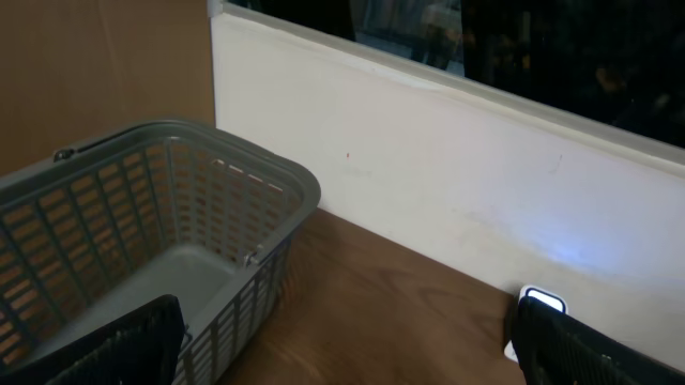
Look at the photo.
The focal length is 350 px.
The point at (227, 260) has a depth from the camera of 64 cm.
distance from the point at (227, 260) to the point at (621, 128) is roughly 69 cm
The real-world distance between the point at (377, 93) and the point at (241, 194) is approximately 30 cm.
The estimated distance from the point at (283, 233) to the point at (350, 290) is 33 cm.
